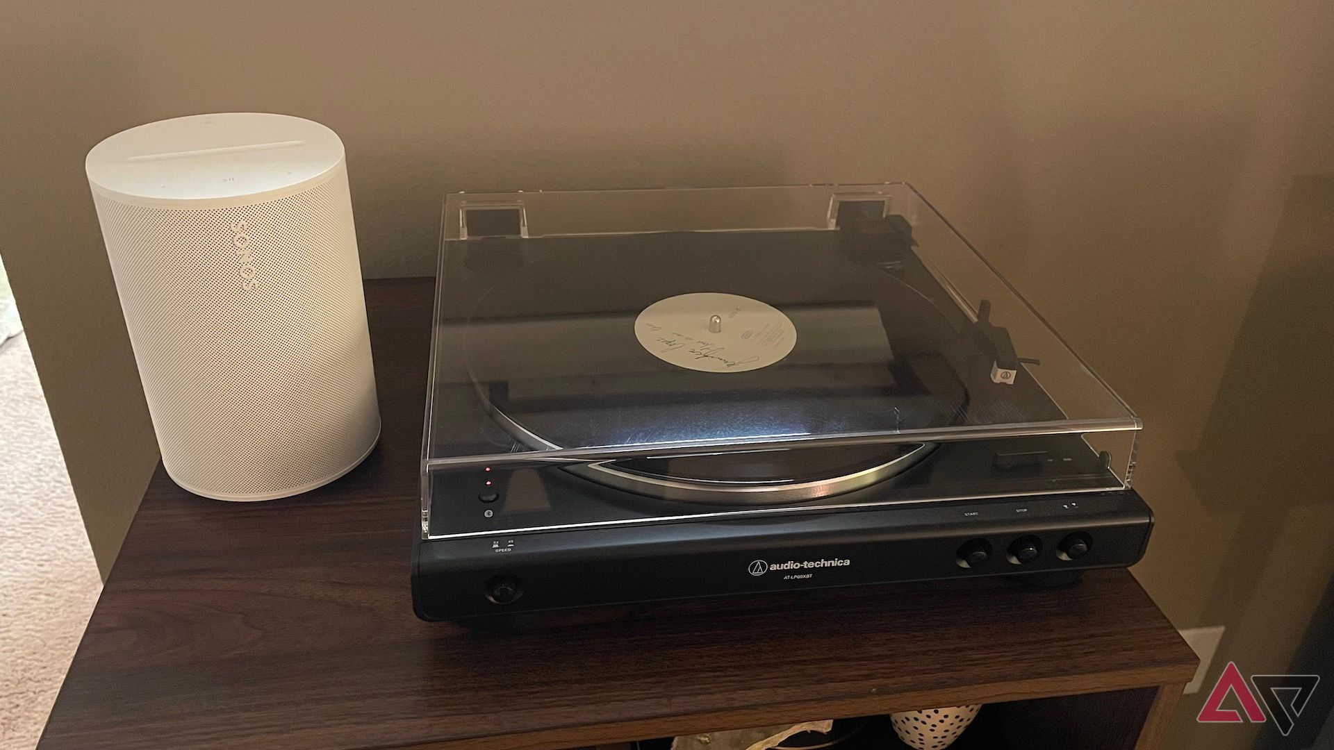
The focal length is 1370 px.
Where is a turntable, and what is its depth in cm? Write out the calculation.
Position in the image: (749, 403)
Endpoints: (429, 392), (1138, 425)
Apparent span = sqrt((1138 - 429)^2 + (425 - 392)^2) = 710 px
True span ≈ 37.3 cm
Depth = focal length * true span / apparent span = 1370 * 37.3 / 710 = 72.0 cm
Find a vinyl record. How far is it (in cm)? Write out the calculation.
Position in the image: (726, 390)
Endpoints: (470, 342), (962, 386)
Apparent span = sqrt((962 - 470)^2 + (386 - 342)^2) = 494 px
True span ≈ 27.4 cm
Depth = focal length * true span / apparent span = 1370 * 27.4 / 494 = 76.0 cm
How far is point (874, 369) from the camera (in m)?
0.761
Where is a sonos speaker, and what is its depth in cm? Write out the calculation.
Position in the image: (242, 299)
Endpoints: (196, 115), (290, 494)
Apparent span = sqrt((290 - 196)^2 + (494 - 115)^2) = 390 px
True span ≈ 20.2 cm
Depth = focal length * true span / apparent span = 1370 * 20.2 / 390 = 71.0 cm
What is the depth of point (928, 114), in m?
0.998
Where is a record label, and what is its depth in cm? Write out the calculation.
Position in the image: (715, 332)
Endpoints: (635, 327), (795, 338)
Apparent span = sqrt((795 - 635)^2 + (338 - 327)^2) = 160 px
True span ≈ 9.1 cm
Depth = focal length * true span / apparent span = 1370 * 9.1 / 160 = 77.9 cm
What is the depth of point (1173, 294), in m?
1.112
